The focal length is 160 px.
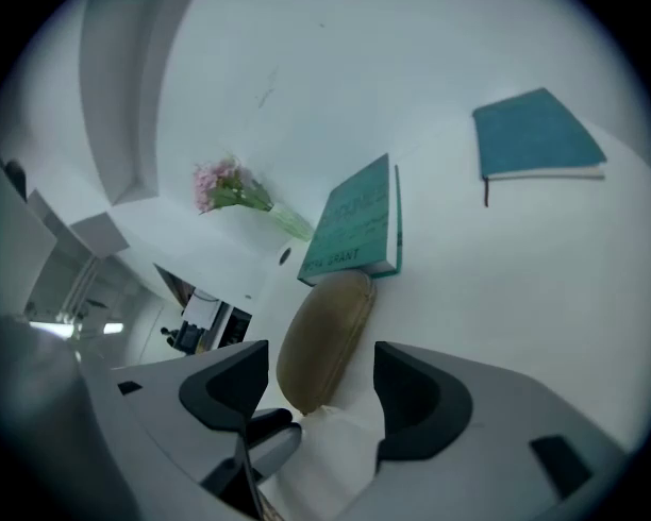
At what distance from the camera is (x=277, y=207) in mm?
365

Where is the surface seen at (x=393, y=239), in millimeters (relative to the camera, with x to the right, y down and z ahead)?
(80, -25, 182)

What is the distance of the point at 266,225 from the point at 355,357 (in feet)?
1.694

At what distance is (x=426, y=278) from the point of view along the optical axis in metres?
0.151

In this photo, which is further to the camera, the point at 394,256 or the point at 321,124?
the point at 321,124

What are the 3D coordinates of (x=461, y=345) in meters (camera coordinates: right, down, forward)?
(0.109, 0.068, 0.098)

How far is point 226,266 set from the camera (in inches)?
24.09

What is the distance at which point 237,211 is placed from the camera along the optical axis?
0.507 meters

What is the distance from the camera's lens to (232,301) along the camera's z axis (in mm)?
868

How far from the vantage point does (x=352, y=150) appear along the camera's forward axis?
0.295 metres

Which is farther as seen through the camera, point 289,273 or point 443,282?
point 289,273

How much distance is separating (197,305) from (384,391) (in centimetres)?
145.8

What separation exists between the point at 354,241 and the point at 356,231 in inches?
0.76

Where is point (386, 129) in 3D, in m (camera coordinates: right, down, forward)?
(0.115, -0.248, 0.243)

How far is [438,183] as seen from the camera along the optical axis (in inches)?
7.60

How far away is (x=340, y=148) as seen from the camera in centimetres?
29.5

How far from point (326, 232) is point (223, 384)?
262 millimetres

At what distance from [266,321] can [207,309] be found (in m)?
1.139

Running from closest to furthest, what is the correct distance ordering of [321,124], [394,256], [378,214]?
1. [394,256]
2. [378,214]
3. [321,124]

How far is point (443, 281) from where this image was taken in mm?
136

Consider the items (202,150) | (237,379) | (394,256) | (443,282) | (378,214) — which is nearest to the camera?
(237,379)

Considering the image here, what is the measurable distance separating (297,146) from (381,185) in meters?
0.210
